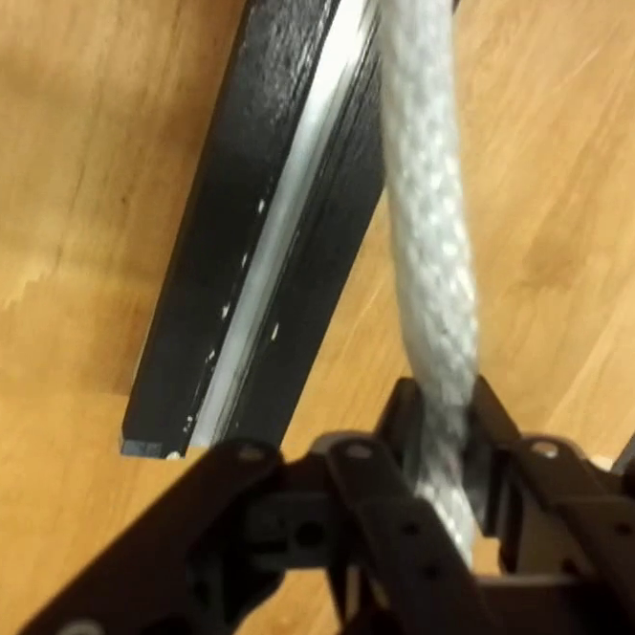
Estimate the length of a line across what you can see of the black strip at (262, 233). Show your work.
True size ~ 6.7 cm
Edges: (184, 211), (353, 260)
Apparent size = sqrt((353 - 184)**2 + (260 - 211)**2) = 176 px
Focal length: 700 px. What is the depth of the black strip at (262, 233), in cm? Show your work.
Distance from the camera = focal length * true size / apparent size = 700 * 6.7 / 176 = 26.6 cm
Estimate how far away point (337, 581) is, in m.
0.121
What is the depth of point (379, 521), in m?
0.100
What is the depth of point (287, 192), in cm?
25.4
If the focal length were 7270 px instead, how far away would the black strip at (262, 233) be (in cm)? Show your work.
Distance from the camera = focal length * true size / apparent size = 7270 * 6.7 / 176 = 276.8 cm
